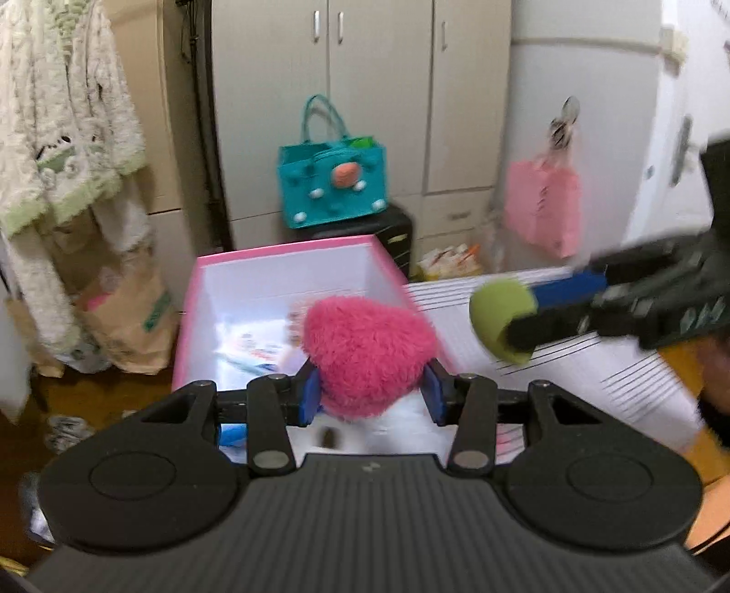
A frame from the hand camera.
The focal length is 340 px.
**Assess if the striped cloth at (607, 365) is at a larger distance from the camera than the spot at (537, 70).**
no

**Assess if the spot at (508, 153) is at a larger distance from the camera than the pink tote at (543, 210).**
yes

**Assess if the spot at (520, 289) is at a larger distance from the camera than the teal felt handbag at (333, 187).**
no

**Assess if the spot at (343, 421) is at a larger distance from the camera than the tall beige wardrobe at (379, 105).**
no

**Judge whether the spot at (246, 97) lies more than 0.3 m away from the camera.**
yes

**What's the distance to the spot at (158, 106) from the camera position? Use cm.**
82.0 cm

